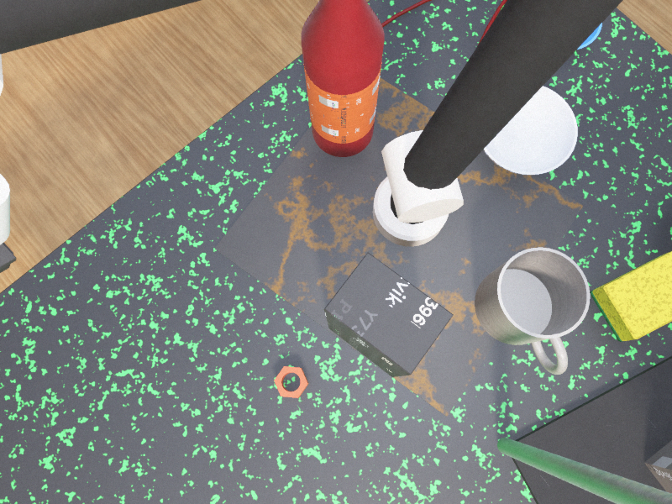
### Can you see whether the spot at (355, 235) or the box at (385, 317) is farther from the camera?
spot at (355, 235)

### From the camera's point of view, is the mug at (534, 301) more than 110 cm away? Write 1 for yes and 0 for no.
0

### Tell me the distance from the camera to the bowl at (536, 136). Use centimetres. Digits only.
67.3

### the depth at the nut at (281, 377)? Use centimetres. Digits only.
60.1

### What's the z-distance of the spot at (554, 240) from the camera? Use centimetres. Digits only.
64.7

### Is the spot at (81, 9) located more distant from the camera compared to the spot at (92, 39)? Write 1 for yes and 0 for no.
0

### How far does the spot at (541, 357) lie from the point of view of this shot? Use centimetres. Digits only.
58.8

